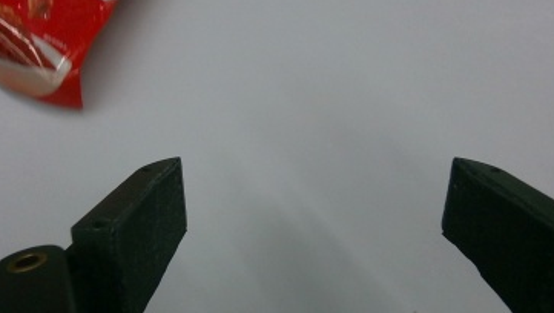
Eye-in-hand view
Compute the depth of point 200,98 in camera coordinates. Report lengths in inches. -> Estimated at 6.8 in.
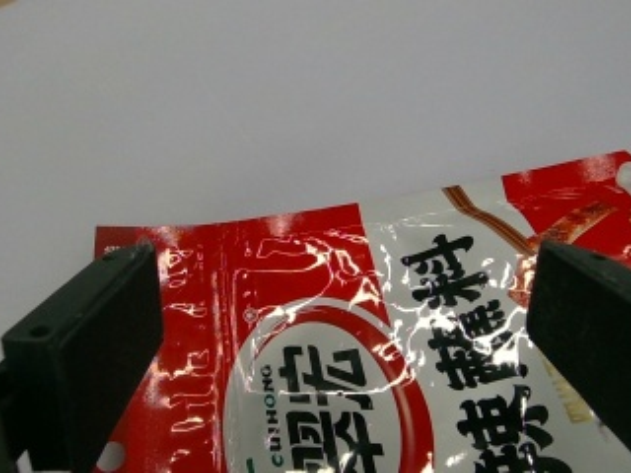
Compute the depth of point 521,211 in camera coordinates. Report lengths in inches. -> Estimated at 6.4 in.
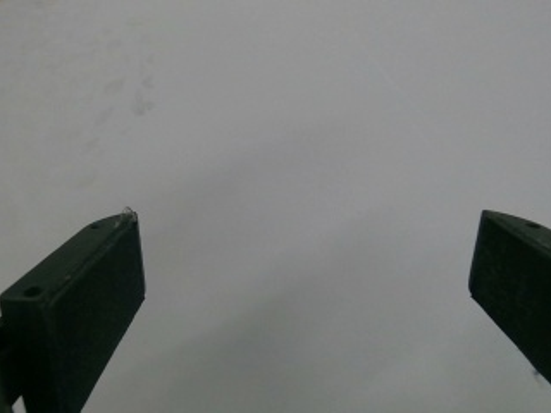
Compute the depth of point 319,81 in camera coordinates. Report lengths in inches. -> Estimated at 8.5 in.
